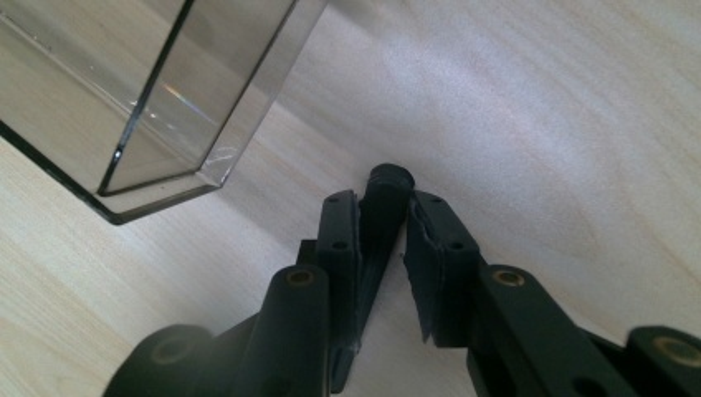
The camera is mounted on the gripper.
The camera sees pixel (81, 161) at a depth of 124 mm.
The camera sees pixel (493, 144) at a depth of 101 mm.
The camera sees pixel (635, 52) at a depth of 91 mm.
The camera sees pixel (30, 215) at a depth of 131 mm.
The camera sees pixel (427, 366) at a depth of 116 mm.
The camera sees pixel (672, 47) at a depth of 90 mm.
